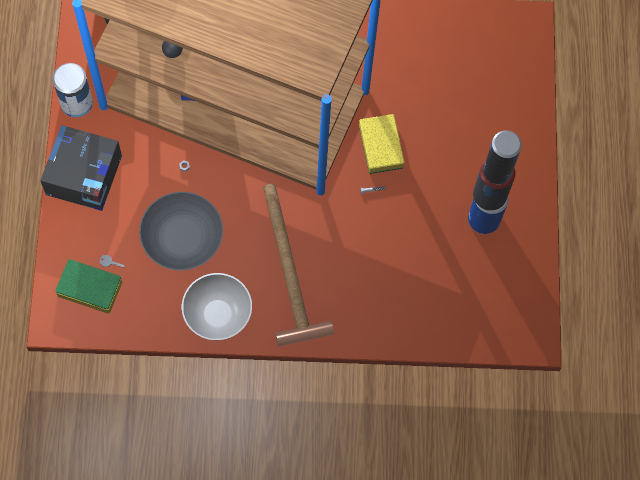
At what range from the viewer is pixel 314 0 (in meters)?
2.767

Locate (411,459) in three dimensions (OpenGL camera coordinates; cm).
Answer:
(21.4, -51.4, -362.4)

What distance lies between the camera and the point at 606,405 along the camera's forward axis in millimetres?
3679

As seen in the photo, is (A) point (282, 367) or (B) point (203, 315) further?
(A) point (282, 367)

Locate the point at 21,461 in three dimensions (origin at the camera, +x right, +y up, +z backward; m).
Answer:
(-0.694, -0.515, -3.601)

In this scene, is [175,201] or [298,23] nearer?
[298,23]

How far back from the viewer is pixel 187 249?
3.061m

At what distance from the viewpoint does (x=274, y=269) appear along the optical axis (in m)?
3.056

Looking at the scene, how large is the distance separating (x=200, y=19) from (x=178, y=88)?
0.721ft

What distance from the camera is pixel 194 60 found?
295.4 cm

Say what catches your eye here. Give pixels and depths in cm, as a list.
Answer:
- bowl (216,306): 302.3 cm
- sponge (88,286): 299.9 cm

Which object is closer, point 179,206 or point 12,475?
point 179,206

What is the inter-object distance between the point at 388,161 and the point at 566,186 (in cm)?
89.8

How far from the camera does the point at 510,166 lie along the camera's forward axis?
2.786 meters

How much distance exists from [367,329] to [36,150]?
4.044ft

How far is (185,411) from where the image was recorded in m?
3.650

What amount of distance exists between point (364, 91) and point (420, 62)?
141 mm

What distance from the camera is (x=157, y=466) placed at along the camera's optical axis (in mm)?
3605
